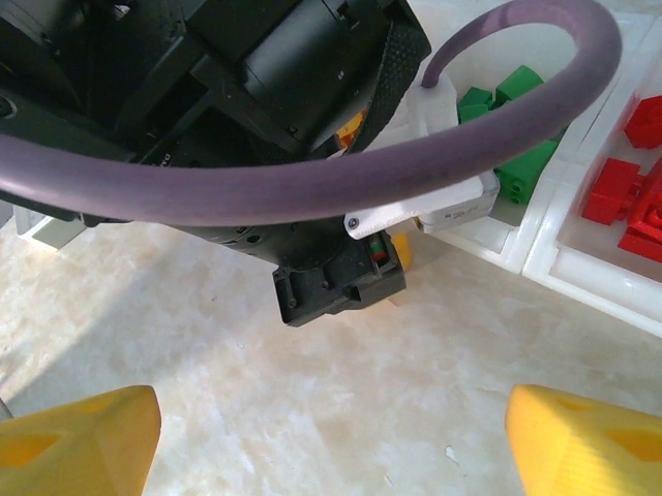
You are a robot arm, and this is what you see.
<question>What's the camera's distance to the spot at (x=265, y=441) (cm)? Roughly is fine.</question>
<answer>30 cm</answer>
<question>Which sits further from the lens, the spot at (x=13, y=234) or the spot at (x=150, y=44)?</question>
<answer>the spot at (x=13, y=234)</answer>
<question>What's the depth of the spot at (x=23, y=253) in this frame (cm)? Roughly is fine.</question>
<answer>50 cm</answer>
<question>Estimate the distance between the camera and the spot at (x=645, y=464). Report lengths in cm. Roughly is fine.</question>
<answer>6 cm</answer>
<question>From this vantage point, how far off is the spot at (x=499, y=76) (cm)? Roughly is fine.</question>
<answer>34 cm</answer>
